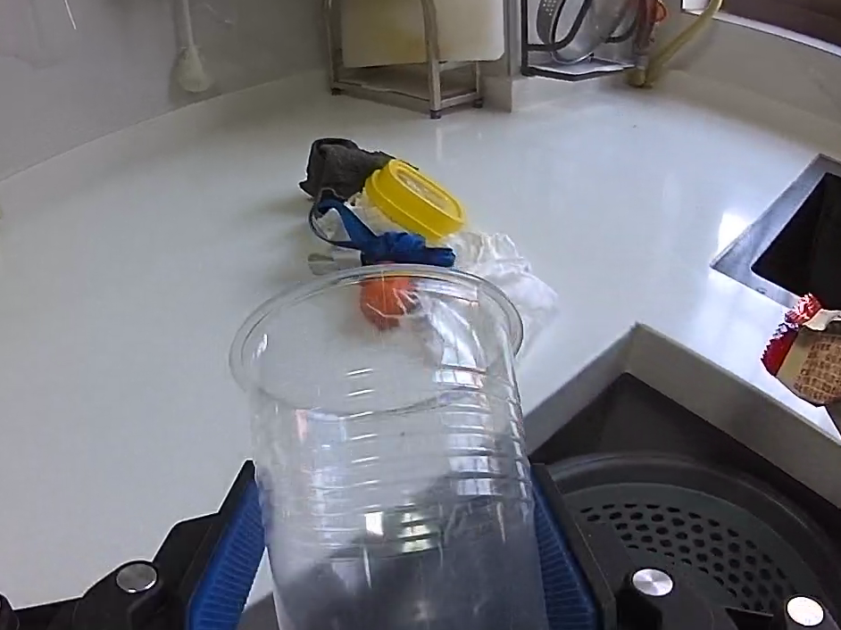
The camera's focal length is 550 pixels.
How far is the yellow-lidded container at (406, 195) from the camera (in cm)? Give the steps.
Physical size ≈ 6.2 cm
Edge pixels: (374, 172), (454, 232)
Size in pixels = √((454 − 374)² + (232 − 172)²) = 100 px
Distance = focal length × physical size ÷ size in pixels = 550 × 6.2 ÷ 100 = 34.1 cm
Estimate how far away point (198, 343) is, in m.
0.297
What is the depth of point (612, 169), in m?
0.459
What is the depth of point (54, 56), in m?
0.484
